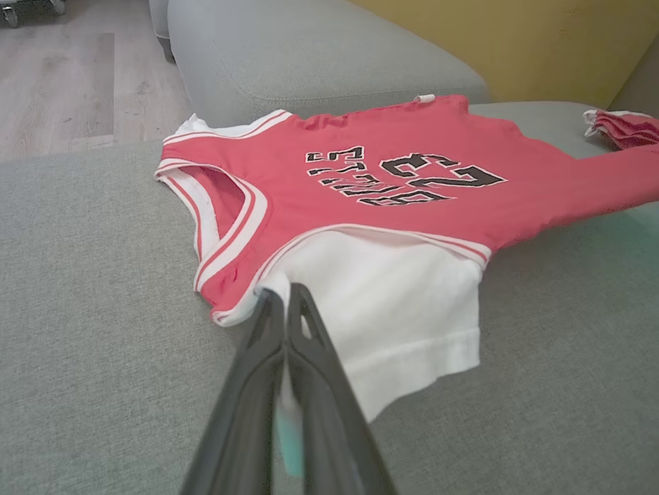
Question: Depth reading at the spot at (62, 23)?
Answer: Around 183.5 cm

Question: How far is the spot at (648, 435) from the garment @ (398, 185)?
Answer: Around 24.3 cm

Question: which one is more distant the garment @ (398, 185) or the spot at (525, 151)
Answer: The spot at (525, 151)

